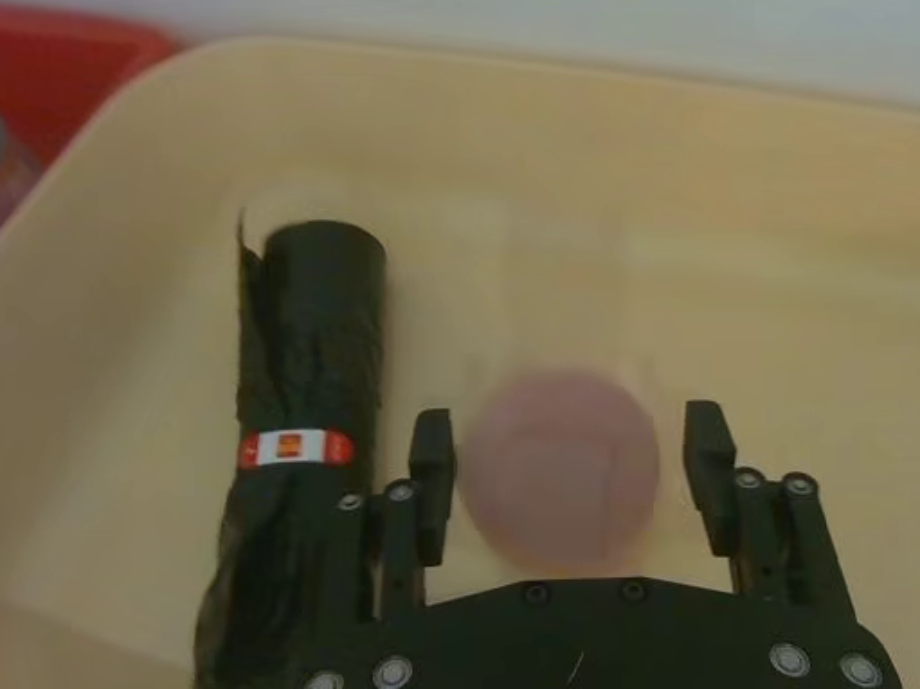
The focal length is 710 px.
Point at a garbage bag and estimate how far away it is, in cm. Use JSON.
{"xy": [312, 292], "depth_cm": 24.8}
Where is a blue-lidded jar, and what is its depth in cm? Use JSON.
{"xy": [0, 173], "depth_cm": 26.0}
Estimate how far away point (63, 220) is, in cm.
23.8
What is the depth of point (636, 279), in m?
0.280
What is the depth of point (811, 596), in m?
0.125
